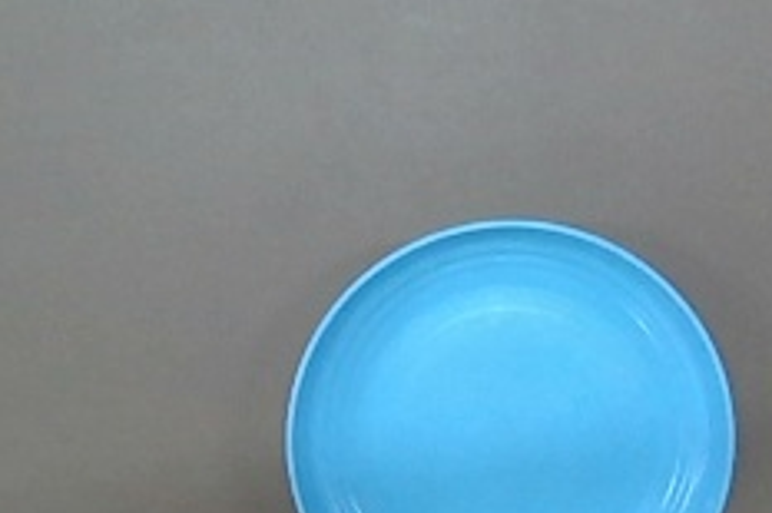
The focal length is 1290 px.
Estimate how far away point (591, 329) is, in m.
0.576
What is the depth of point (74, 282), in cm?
57.6
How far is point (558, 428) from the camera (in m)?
0.582
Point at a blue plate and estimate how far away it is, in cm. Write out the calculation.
Position in the image: (511, 421)
Edge pixels: (286, 440), (733, 440)
Size in the image = 733 − 286 = 447 px
Physical size ≈ 19.7 cm
Distance from the camera = focal length × physical size ÷ size in the image = 1290 × 19.7 ÷ 447 = 56.9 cm
